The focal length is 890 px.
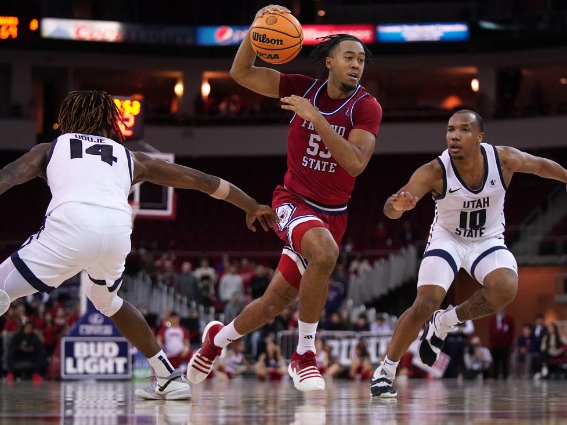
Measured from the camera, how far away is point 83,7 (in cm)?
3304

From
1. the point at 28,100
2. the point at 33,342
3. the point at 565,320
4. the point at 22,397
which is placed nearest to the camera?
the point at 22,397

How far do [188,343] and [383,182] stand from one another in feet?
52.7

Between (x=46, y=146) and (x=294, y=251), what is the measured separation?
6.68ft

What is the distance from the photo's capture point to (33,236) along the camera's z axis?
5.10 meters

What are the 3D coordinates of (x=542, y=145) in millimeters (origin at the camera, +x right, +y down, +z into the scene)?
(8581, -2213, 29496)

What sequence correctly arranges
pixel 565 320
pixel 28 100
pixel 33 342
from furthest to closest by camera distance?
pixel 28 100 → pixel 565 320 → pixel 33 342

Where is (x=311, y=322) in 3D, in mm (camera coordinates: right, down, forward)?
(202, 779, 6330)

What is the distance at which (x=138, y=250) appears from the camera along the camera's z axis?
80.4 ft

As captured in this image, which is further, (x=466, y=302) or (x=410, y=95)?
(x=410, y=95)

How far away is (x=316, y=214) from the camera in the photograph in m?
6.37

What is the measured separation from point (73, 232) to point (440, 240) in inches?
126

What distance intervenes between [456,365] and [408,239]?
8.30 metres

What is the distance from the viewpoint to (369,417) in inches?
168

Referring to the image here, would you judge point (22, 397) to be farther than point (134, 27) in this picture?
No

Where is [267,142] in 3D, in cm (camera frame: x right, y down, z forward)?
(-55, -246, 3149)

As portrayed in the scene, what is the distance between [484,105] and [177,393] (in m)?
26.9

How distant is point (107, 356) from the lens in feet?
46.6

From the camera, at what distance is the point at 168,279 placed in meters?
20.5

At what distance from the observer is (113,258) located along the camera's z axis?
5.10 meters

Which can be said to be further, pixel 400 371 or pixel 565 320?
pixel 565 320

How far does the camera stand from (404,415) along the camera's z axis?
4.42 metres

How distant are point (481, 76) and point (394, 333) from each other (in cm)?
2623
